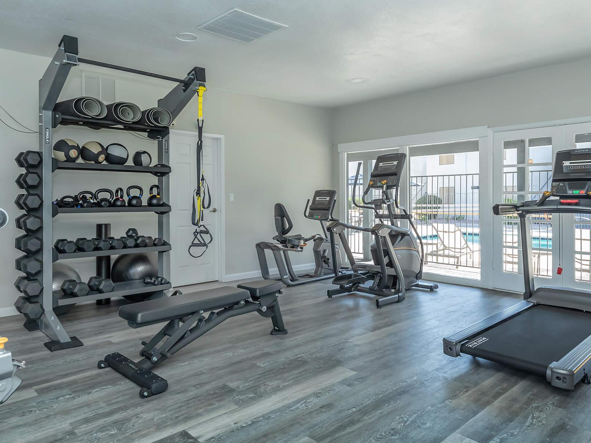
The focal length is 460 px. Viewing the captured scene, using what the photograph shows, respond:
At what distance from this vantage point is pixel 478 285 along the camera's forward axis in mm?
5940

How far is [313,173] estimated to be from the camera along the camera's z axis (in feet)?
23.6

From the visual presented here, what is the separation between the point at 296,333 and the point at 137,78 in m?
3.35

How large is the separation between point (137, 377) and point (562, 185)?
3654 millimetres

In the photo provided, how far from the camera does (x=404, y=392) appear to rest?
9.04ft

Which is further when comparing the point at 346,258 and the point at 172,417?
the point at 346,258

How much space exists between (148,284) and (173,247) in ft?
3.91

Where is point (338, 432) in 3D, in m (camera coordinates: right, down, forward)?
(0.20, 1.02, 2.28)

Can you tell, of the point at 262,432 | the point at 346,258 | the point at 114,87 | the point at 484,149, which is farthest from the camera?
the point at 346,258

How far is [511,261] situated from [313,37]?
3558 mm

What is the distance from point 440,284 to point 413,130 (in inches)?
82.1

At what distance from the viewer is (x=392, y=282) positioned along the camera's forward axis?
544 cm

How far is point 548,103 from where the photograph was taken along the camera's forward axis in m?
5.28

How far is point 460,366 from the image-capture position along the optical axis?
3197 millimetres

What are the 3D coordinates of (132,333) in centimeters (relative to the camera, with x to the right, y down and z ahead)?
(-138, 95, 377)

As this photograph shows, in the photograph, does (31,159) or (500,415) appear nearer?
(500,415)

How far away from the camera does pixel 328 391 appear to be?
2.73 meters

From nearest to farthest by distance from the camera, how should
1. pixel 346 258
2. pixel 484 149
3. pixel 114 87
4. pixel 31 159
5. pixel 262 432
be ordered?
pixel 262 432
pixel 31 159
pixel 114 87
pixel 484 149
pixel 346 258

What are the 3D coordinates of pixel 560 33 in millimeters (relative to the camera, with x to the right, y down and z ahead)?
(2303, -1654, 4197)

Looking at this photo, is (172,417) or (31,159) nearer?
(172,417)

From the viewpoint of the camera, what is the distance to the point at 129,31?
3.73 metres

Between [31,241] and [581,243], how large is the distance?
17.9 ft

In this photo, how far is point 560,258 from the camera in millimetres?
5322
